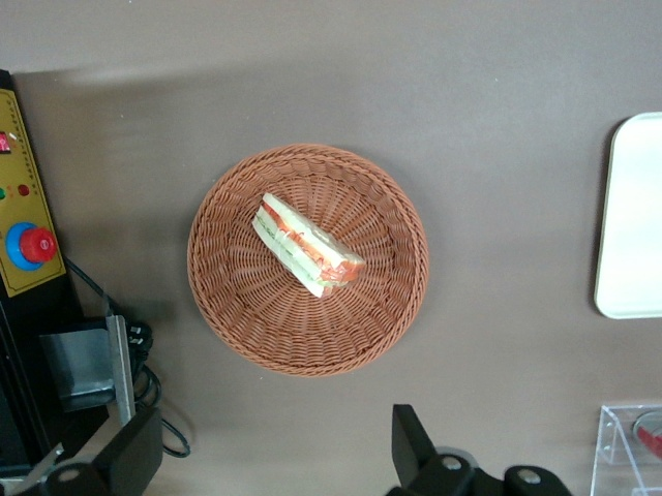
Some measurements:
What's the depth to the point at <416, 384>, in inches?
22.7in.
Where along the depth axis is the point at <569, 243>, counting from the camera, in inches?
20.7in.
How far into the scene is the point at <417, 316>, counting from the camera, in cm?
55.3cm.
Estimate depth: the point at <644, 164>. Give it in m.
0.498m.
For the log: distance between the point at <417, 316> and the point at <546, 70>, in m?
0.346m.
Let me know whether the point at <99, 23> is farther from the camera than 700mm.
No.
